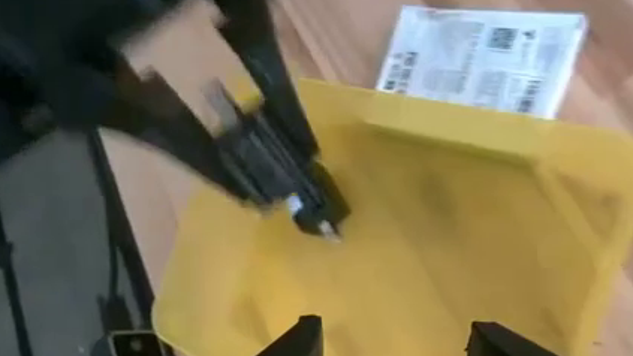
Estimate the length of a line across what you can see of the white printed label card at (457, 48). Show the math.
Actual size ≈ 12.0 cm
Edge pixels: (390, 38), (574, 67)
Size in the image = √((574 - 390)² + (67 - 38)²) = 186 px
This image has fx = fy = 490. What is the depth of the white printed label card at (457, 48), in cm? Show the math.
Depth = focal length × actual size / size in the image = 490 × 12.0 / 186 = 31.6 cm
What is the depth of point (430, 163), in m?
0.32
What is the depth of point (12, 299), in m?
2.05
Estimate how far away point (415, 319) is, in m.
0.31
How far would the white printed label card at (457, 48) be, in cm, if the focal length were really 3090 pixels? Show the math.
Depth = focal length × actual size / size in the image = 3090 × 12.0 / 186 = 199.4 cm
